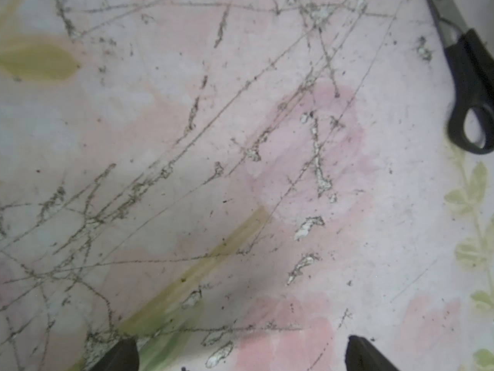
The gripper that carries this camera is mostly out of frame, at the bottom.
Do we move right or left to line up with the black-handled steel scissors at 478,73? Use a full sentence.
The side of the gripper that the black-handled steel scissors at 478,73 is on is the right.

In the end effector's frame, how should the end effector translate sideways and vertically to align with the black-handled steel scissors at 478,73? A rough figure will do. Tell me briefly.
You'd move 5 inches right and 3 inches up.

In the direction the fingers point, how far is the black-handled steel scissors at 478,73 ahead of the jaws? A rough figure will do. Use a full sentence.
In the pointing direction, the distance still to close between the jaws and the black-handled steel scissors at 478,73 is 4 inches.

